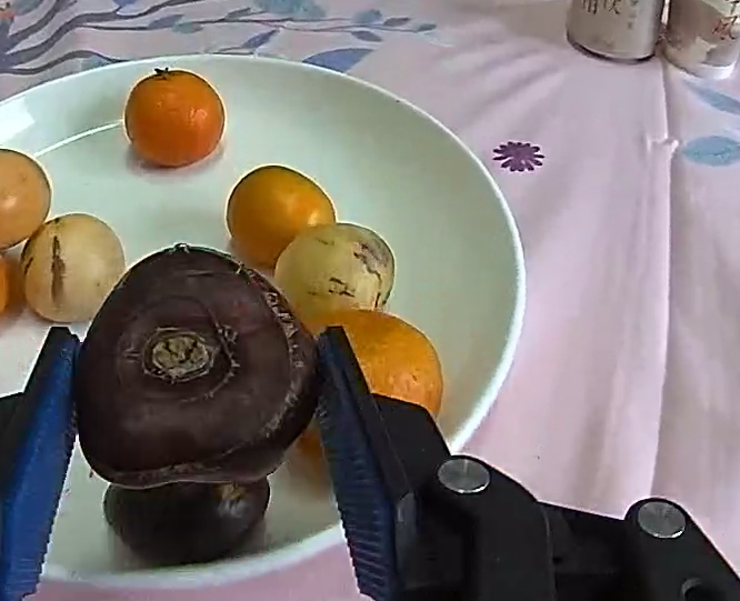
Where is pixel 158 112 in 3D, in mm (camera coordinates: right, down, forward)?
(-90, -80, 275)

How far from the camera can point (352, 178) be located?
290 millimetres

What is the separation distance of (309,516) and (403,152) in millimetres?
167

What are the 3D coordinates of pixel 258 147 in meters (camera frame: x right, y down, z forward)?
(-0.051, -0.070, 0.305)

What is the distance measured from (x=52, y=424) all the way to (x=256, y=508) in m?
0.075

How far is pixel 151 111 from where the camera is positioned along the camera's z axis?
275mm

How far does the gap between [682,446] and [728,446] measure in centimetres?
1.8

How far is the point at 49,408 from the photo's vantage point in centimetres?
9.4

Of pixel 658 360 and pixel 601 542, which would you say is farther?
pixel 658 360

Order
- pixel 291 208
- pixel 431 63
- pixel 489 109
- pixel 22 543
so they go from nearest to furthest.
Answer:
pixel 22 543, pixel 291 208, pixel 489 109, pixel 431 63

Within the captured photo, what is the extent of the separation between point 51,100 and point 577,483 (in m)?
0.280

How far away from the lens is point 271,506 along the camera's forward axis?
17.3cm

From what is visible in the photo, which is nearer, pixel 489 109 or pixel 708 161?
pixel 708 161

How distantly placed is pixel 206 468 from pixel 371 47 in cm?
35.2

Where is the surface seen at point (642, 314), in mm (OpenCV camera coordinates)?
(109, 9, 258)

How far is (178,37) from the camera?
0.414 meters

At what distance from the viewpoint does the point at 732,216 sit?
0.295 m

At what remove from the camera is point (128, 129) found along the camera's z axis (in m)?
0.283

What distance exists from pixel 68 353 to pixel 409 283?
6.22 inches

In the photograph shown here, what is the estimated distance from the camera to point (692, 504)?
19.9 cm

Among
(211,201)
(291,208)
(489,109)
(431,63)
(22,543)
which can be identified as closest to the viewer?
(22,543)

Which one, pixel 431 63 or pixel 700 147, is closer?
pixel 700 147

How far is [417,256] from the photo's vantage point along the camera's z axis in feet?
0.849
